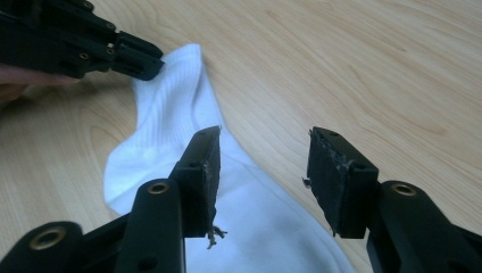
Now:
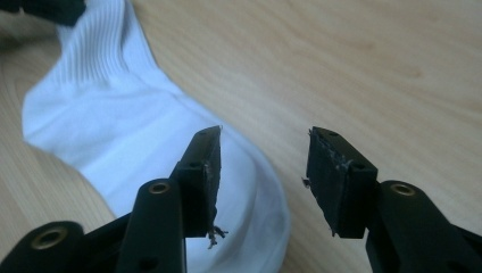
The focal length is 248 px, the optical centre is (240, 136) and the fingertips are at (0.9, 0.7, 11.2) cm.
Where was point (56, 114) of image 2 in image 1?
[136, 178]
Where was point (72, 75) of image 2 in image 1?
[154, 140]
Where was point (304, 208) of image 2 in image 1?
out of view
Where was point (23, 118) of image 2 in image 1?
[105, 181]
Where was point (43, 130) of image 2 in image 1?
[124, 195]
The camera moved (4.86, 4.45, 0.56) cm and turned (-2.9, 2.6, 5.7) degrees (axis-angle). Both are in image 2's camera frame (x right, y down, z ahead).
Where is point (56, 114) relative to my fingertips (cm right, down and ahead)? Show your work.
Same point in image 1: (136, 178)
Lens distortion: small
Corrected for the turn = (136, 178) rotated by (2.9, -2.6, -5.7) degrees = (128, 177)
Parallax in x = 128 - 56 = 72 px
Pixels from centre = 128 - 240 = -112 px
Depth = (focal length · move right - pixels from centre · move ahead) / parallax = (248 · 4.86 - (-112) · 0.56) / 72 = (1205.28 - (-62.72)) / 72 = 1268 / 72 = 17.6 cm
Right of the camera = (x - centre x) · depth / focal length = (56 - 240) · 17.6 / 248 = -13.1 cm
Down from the camera = (y - centre y) · depth / focal length = (114 - 136) · 17.6 / 248 = -1.6 cm
Offset = (right, down, depth) - fingertips = (-13.1, -1.6, 17.6) - (0.9, 0.7, 11.2) = (-14.0, -2.3, 6.4) cm
Is that point where the fingertips would close? no
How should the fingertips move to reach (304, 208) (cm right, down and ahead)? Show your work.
Same point in image 1: out of view, so can't triangulate
Depth ≈ 15.5 cm
Right of the camera = (x - centre x) · depth / focal length = (304 - 240) · 15.5 / 248 = 4.0 cm
Down from the camera = (y - centre y) · depth / focal length = (208 - 136) · 15.5 / 248 = 4.5 cm
Offset = (right, down, depth) - fingertips = (4.0, 4.5, 15.5) - (0.9, 0.7, 11.2) = (3.1, 3.8, 4.3) cm
Is that point where the fingertips would close? no
